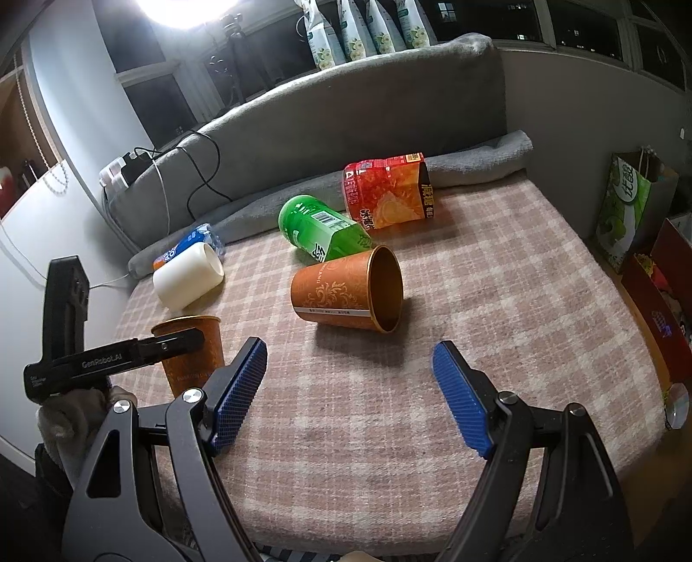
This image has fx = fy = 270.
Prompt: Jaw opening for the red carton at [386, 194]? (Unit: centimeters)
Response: Close to 9.4 centimeters.

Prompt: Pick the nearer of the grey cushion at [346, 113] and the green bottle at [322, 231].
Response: the green bottle

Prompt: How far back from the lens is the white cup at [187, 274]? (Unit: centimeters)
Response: 32.3 centimeters or so.

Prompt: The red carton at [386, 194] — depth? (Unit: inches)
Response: Maybe 10.8 inches.

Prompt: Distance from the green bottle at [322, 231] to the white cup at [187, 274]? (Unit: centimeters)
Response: I'd say 20.9 centimeters.

